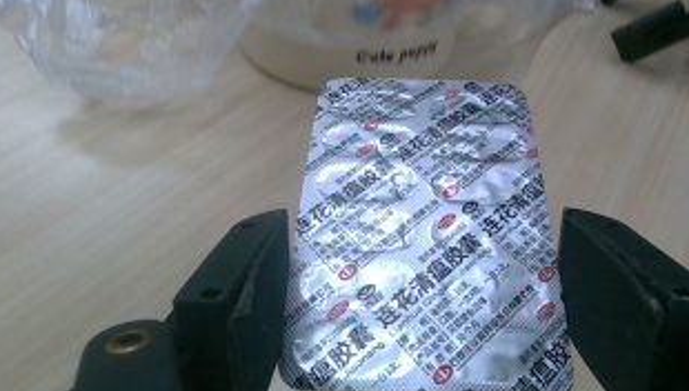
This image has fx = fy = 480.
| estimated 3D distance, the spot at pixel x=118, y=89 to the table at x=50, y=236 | 7.3 cm |
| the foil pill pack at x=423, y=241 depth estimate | 9.8 cm |
